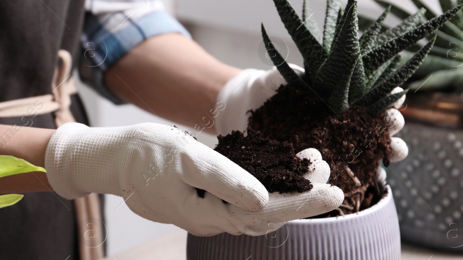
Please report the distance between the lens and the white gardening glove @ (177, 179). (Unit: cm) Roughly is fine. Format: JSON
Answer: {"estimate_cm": 80}
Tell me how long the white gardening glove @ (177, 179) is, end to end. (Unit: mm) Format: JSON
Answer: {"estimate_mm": 230}
